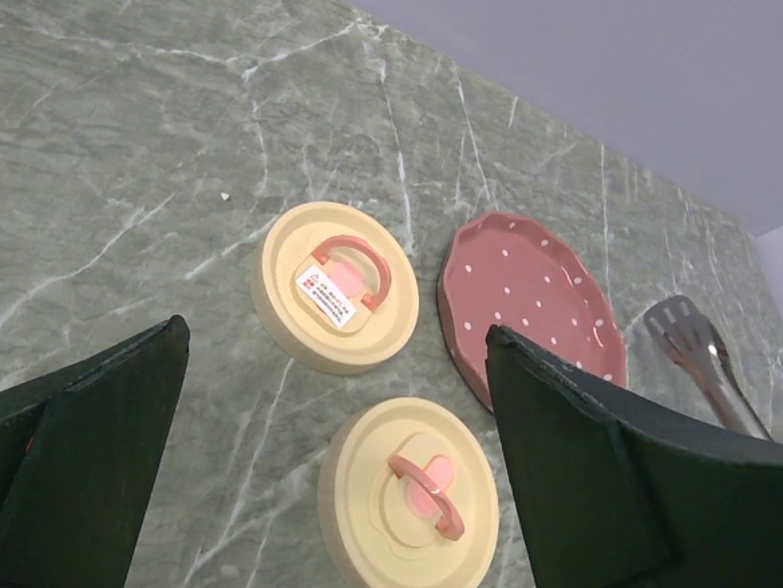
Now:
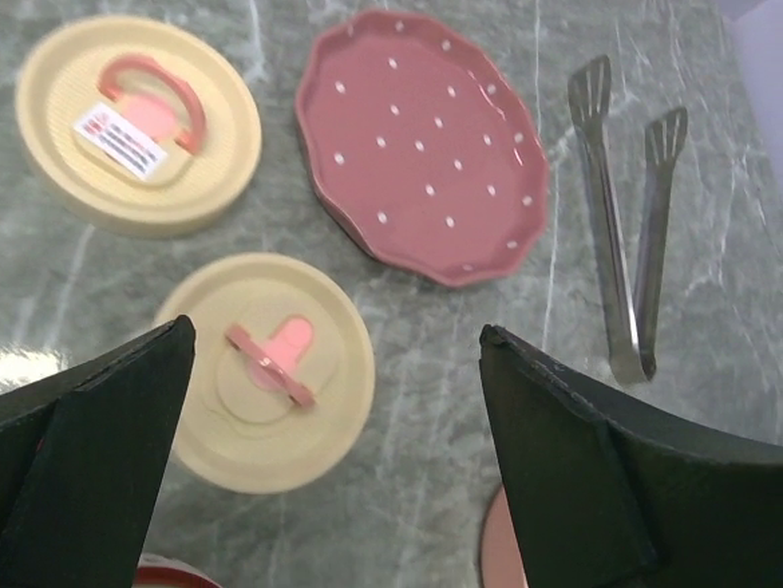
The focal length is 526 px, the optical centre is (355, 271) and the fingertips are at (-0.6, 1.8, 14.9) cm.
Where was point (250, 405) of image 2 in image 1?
[406, 529]
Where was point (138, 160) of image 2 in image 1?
[336, 311]
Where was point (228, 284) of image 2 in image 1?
[390, 421]
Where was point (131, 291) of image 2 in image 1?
[316, 416]
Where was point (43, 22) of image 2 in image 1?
[270, 199]
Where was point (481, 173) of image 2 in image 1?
[570, 349]
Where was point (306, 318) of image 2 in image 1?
[448, 458]
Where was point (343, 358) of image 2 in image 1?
[472, 497]
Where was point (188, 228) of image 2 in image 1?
[360, 369]
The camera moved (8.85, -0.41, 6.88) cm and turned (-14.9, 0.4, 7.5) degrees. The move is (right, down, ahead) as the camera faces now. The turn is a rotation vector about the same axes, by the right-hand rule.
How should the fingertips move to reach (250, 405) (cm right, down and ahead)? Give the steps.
Same point in image 1: (406, 529)
Lens distortion: small
Corrected for the turn = (406, 529) rotated by (14.9, -0.4, -7.5) degrees = (420, 368)
Parallax in x = 420 − 250 = 170 px
Pixels from centre = 420 − 355 = 65 px
Depth = (focal length × move right − pixels from centre × move ahead) / parallax = (526 × 8.85 − 65 × 6.88) / 170 = (4655.1 − 447.2) / 170 = 4207.9 / 170 = 24.8 cm
Right of the camera = (x − centre x) × depth / focal length = (250 − 355) × 24.8 / 526 = -5.0 cm
Down from the camera = (y − centre y) × depth / focal length = (405 − 271) × 24.8 / 526 = 6.3 cm
Offset = (right, down, depth) − fingertips = (-5.0, 6.3, 24.8) − (-0.6, 1.8, 14.9) = (-4.4, 4.5, 9.9) cm
Would closing now pinch that exact spot? no
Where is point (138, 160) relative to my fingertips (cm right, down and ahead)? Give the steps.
Same point in image 1: (336, 311)
Lens distortion: small
Corrected for the turn = (336, 311) rotated by (14.9, -0.4, -7.5) degrees = (328, 176)
Parallax in x = 328 − 138 = 190 px
Pixels from centre = 328 − 355 = -27 px
Depth = (focal length × move right − pixels from centre × move ahead) / parallax = (526 × 8.85 − (-27) × 6.88) / 190 = (4655.1 − (-185.76)) / 190 = 4840.86 / 190 = 25.5 cm
Right of the camera = (x − centre x) × depth / focal length = (138 − 355) × 25.5 / 526 = -10.5 cm
Down from the camera = (y − centre y) × depth / focal length = (160 − 271) × 25.5 / 526 = -5.4 cm
Offset = (right, down, depth) − fingertips = (-10.5, -5.4, 25.5) − (-0.6, 1.8, 14.9) = (-9.9, -7.2, 10.6) cm
Would closing now pinch that exact spot? no
